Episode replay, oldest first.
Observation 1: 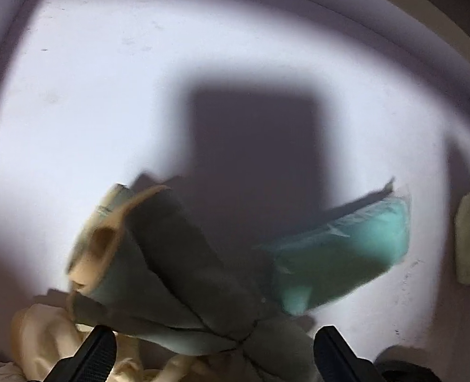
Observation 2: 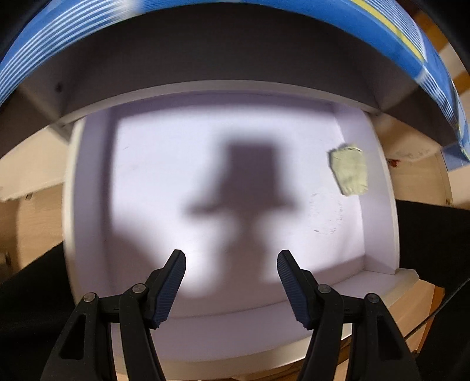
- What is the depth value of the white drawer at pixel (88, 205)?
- approx. 163 millimetres
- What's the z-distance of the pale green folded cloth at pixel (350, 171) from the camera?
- approx. 226 millimetres
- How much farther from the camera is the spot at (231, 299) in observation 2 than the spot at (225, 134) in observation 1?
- 57 millimetres
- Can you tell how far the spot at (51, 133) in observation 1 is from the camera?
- approx. 128 millimetres
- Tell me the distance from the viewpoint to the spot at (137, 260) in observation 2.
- approx. 201 millimetres
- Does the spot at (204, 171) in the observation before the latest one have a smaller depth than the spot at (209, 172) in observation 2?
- yes
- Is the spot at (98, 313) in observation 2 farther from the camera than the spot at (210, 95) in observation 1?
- no
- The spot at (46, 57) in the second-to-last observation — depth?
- approx. 130 millimetres
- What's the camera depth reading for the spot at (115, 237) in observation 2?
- approx. 200 millimetres
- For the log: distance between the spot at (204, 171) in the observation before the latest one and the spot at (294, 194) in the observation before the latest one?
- approx. 52 millimetres
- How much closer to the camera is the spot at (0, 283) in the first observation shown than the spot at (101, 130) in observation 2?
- 75 millimetres
